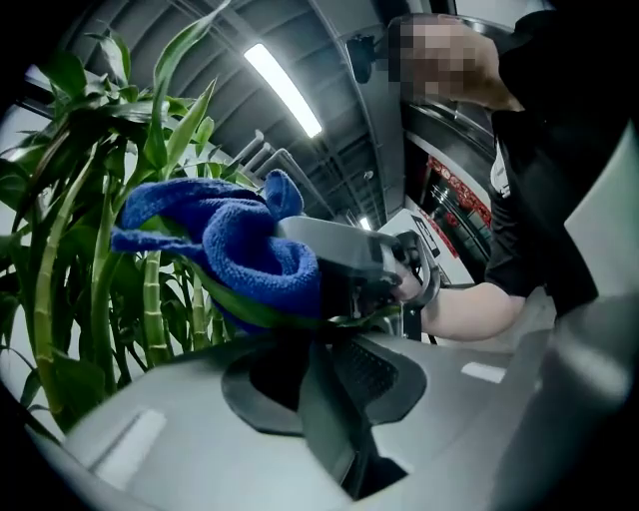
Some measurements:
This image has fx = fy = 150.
Q: Quick one: depth of point (379, 360)? Use millimeters.
A: 63 mm
Q: Quick one: depth of point (411, 329)? Use millimeters.
A: 107 mm
Q: Quick one: depth of point (297, 207)? Use millimeters.
A: 103 mm
Q: Quick one: depth of point (285, 159)? Use millimeters.
A: 1591 mm
Q: Quick one: depth of point (393, 308)? Use millimeters.
A: 114 mm
Q: Quick one: depth of point (285, 191)? Use millimeters.
A: 97 mm
